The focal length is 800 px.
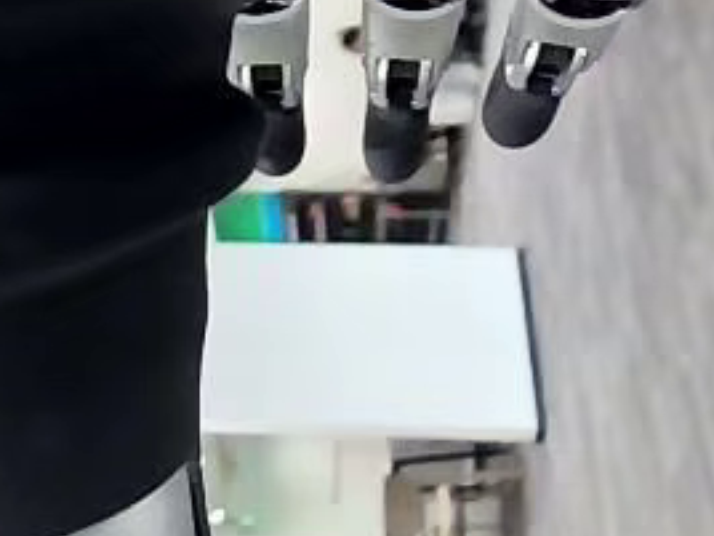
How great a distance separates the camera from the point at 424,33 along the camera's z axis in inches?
5.53

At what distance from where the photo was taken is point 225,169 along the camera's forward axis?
53mm

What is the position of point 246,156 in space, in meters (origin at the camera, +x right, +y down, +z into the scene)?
(-0.007, -0.007, 0.054)

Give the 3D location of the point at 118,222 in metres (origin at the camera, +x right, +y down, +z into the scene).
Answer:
(-0.015, -0.003, 0.049)

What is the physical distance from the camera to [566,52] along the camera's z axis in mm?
163

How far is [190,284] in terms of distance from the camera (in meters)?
0.067

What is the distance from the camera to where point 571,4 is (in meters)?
0.141

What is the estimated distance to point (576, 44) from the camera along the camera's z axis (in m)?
0.163

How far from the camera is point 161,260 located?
0.185 ft

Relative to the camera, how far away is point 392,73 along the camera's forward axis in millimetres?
148

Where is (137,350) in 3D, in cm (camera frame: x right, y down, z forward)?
(-1.6, 0.6, 5.5)

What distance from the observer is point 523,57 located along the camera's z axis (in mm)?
164
